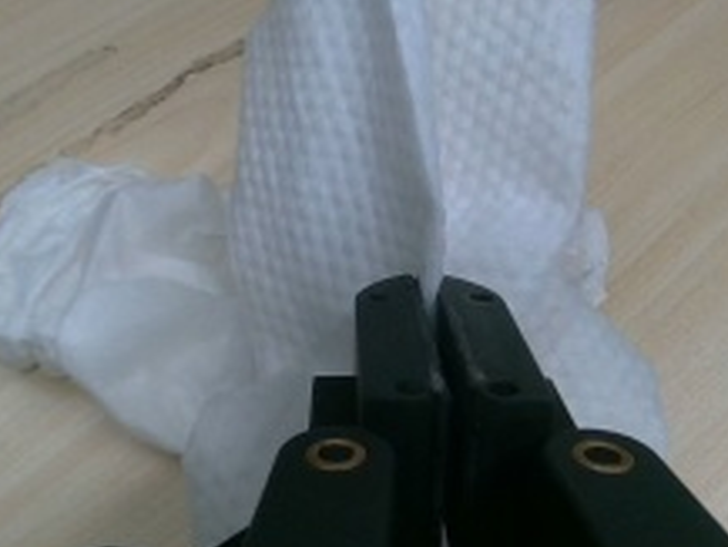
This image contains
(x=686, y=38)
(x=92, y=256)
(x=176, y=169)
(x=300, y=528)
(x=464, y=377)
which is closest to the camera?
(x=300, y=528)

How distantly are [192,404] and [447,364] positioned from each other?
77mm

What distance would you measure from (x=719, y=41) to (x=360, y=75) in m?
0.135

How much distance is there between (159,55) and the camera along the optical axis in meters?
0.208

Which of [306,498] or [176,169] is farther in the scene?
[176,169]

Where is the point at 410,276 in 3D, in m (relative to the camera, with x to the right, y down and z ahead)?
(0.008, 0.001, 0.119)

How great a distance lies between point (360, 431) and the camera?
75mm

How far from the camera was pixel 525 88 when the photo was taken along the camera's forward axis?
0.465 ft

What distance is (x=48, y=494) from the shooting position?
0.154m

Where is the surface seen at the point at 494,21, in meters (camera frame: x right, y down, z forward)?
(0.025, -0.047, 0.139)

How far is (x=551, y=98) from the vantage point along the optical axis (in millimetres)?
142

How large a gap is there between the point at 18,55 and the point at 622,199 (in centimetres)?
17.2

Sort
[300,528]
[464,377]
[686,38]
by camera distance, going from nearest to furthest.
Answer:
[300,528], [464,377], [686,38]

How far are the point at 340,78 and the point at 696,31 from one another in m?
0.134

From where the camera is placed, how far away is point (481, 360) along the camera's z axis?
8.5 cm

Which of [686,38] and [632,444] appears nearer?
[632,444]

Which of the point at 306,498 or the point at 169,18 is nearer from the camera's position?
the point at 306,498

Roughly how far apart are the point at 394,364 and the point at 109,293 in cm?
8.7

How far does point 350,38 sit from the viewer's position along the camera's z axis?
13.0 centimetres

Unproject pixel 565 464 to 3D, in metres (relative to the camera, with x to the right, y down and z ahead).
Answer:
(0.019, 0.018, 0.069)

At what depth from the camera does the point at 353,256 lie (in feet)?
0.444

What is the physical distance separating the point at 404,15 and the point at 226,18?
11.2 cm

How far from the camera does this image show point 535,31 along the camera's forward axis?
0.138 meters
